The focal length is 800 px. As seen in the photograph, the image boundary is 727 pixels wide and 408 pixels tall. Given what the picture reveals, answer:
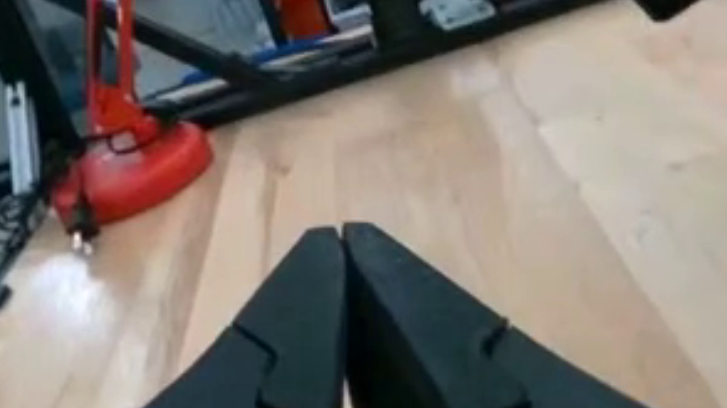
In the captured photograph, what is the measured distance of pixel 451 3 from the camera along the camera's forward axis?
2.588 ft

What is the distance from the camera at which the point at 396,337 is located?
3.02 inches

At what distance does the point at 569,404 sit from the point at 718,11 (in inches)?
25.62

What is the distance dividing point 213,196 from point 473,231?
0.24 metres

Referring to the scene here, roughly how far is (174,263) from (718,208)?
0.34m

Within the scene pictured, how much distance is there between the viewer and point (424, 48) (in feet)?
2.47

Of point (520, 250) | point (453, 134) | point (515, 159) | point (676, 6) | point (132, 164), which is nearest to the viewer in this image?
point (676, 6)

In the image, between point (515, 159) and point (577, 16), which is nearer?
point (515, 159)

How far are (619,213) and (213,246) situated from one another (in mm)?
265

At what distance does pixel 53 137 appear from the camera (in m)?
0.77

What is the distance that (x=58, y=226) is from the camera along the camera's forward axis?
26.91 inches

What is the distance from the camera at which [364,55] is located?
75.6 cm

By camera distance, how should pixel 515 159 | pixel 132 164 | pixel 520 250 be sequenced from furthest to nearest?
pixel 132 164 → pixel 515 159 → pixel 520 250

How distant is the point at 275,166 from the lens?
2.113 ft

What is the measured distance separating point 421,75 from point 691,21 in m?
0.22

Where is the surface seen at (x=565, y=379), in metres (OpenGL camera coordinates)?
(0.016, -0.014, -0.068)

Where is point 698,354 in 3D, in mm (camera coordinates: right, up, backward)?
(130, -58, -340)

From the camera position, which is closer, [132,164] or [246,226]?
[246,226]

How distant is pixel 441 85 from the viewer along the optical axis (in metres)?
0.69

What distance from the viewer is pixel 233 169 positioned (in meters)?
0.67

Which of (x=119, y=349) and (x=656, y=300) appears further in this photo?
(x=119, y=349)

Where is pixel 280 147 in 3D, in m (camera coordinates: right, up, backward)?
(-0.072, 0.050, -0.678)

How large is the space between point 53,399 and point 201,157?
28.6 centimetres
